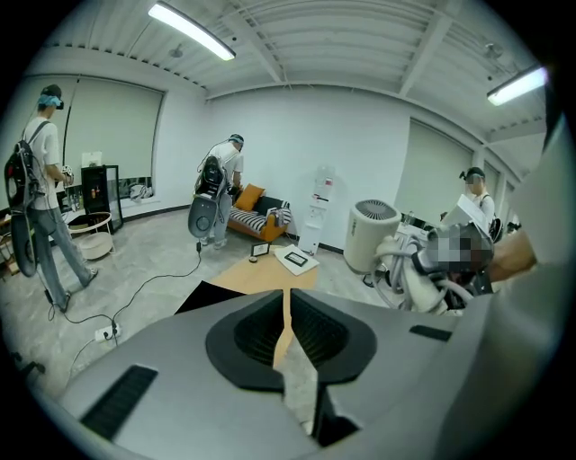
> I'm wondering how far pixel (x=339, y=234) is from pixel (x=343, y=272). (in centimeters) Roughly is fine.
approx 64 cm
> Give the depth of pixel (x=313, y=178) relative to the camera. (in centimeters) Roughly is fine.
The camera is 199 cm from pixel (x=313, y=178).
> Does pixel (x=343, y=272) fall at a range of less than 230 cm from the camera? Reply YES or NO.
YES
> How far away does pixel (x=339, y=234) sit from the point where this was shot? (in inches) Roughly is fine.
Its depth is about 81 in.
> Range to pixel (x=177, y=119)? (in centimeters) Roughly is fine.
Somewhere near 176 cm.
